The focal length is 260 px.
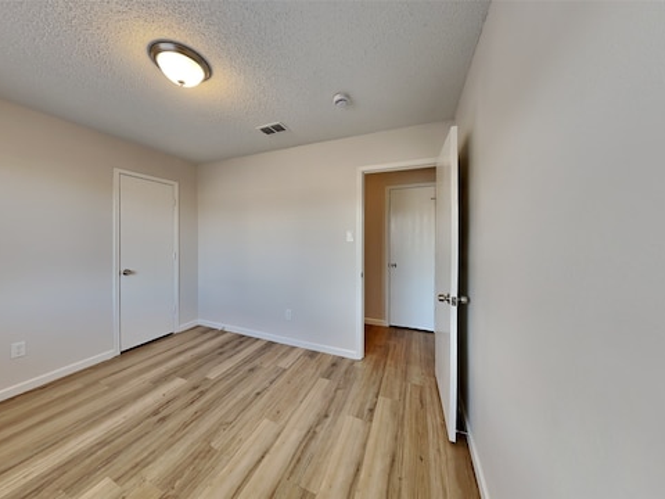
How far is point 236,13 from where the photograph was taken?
1.21 m

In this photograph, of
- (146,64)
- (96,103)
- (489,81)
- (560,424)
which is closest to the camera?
(560,424)

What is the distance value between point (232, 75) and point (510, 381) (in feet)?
7.08

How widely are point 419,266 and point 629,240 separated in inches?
123

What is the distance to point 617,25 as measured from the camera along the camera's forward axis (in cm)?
48

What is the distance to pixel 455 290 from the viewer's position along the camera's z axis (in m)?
1.57

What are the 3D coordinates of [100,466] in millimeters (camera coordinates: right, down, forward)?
(-1246, 1157, 1336)

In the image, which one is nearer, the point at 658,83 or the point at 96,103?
the point at 658,83

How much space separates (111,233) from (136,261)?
0.37 meters

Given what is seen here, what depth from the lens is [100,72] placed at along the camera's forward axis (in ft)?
5.14

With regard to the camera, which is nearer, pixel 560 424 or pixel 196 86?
pixel 560 424

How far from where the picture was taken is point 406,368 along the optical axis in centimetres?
248

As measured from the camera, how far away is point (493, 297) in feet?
3.92

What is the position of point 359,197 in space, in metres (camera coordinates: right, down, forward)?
(0.25, -0.51, 2.60)

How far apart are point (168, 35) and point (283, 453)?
7.66 ft

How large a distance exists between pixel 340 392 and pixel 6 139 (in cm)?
317

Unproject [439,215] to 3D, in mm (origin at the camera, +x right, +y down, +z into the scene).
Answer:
(803, -258, 2051)

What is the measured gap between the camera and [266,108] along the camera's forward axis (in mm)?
2053

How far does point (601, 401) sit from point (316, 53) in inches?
70.8

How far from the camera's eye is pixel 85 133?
227 cm

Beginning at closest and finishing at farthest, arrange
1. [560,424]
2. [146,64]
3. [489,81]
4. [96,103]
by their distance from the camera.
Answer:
1. [560,424]
2. [489,81]
3. [146,64]
4. [96,103]

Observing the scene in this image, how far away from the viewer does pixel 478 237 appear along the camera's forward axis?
1451 mm

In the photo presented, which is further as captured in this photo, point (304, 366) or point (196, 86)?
point (304, 366)
